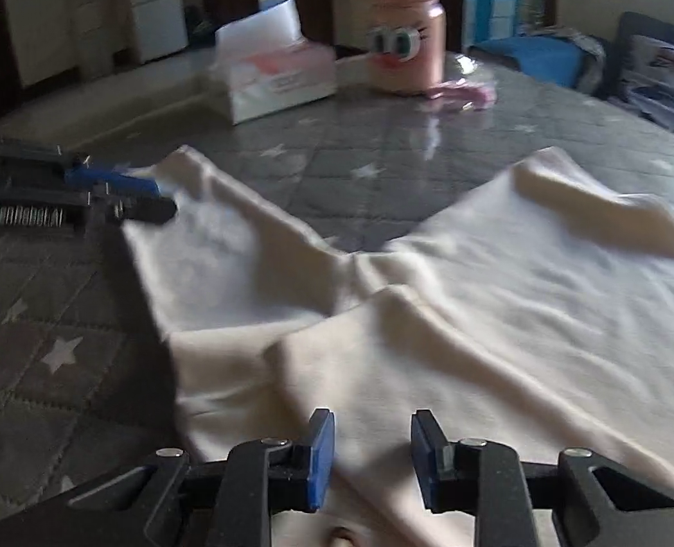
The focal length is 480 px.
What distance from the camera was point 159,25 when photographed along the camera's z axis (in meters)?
3.734

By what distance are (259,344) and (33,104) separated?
490.7 centimetres

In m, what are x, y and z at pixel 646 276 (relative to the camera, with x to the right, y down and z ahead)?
(0.185, -0.001, 0.244)

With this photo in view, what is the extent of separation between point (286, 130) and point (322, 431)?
14.29 inches

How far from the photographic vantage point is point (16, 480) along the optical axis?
0.163 metres

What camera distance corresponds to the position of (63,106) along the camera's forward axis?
3431 mm

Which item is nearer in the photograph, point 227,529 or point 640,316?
point 227,529

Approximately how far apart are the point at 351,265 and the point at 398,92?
1.072 feet

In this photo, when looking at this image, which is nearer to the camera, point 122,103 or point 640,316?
point 640,316

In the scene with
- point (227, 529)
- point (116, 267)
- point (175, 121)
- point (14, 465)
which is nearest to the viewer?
point (227, 529)

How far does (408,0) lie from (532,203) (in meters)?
0.273

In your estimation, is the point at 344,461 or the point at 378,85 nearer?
the point at 344,461

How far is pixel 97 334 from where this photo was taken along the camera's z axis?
0.232 m

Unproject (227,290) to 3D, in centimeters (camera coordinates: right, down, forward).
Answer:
(-5.8, 0.9, 25.0)

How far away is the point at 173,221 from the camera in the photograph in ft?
0.983

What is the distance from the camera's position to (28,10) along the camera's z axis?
3.329m

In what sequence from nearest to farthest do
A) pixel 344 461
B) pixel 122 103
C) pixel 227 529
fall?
pixel 227 529 < pixel 344 461 < pixel 122 103

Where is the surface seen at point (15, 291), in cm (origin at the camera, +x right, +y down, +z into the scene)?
(-21.7, 0.8, 26.9)

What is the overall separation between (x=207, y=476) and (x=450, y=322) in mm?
158

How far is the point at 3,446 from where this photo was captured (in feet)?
0.577

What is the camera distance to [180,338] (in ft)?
0.655

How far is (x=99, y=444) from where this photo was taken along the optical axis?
0.179 metres

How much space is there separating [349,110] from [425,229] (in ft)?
0.771
